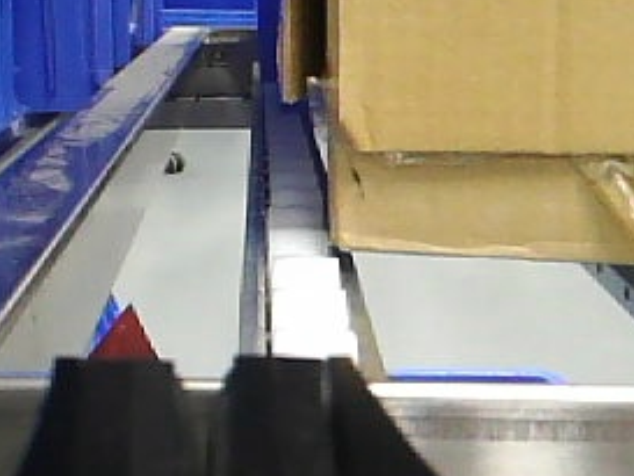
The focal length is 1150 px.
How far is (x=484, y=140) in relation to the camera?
363 mm

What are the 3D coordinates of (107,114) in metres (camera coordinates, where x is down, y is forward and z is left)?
(-0.063, 0.582, 0.107)

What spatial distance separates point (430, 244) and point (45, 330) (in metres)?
0.128

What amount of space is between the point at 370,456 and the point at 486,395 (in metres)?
0.138

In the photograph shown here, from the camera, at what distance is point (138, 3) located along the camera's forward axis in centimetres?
88.3

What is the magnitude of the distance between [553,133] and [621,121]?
0.020 metres

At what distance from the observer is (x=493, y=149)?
363mm

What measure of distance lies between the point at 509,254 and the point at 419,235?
2.9cm

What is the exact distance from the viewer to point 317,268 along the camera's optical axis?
373 millimetres

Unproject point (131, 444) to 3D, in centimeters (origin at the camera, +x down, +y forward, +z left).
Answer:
(1.8, 9.9, 1.6)

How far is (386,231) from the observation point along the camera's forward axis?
380mm

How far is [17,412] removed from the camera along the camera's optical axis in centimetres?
22.2

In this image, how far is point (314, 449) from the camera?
0.101m

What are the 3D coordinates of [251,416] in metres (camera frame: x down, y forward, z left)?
(0.016, 0.104, 0.006)

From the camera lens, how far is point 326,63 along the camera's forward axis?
406 millimetres

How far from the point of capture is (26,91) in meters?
0.673
